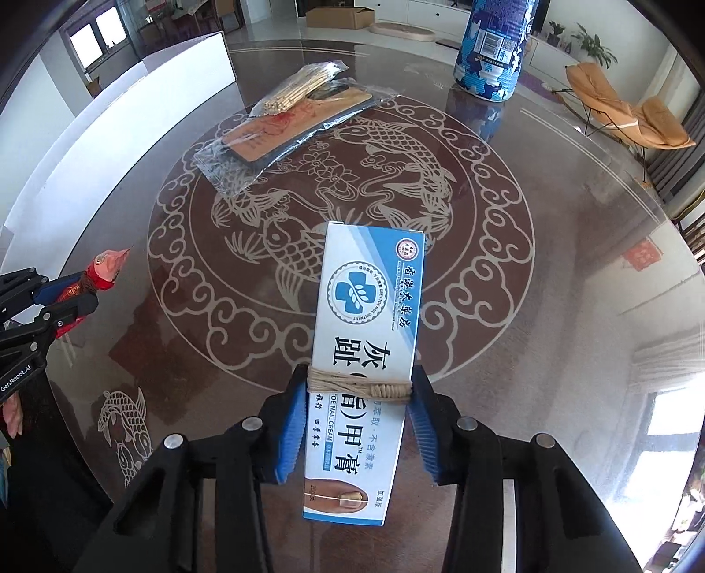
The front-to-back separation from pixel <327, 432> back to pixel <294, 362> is 5.6 centimeters.
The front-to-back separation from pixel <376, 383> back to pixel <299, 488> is 2.8 centimeters.
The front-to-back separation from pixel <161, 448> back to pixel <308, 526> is 6.6 centimeters.
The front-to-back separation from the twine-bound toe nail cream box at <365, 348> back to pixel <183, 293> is 6.9 centimeters.
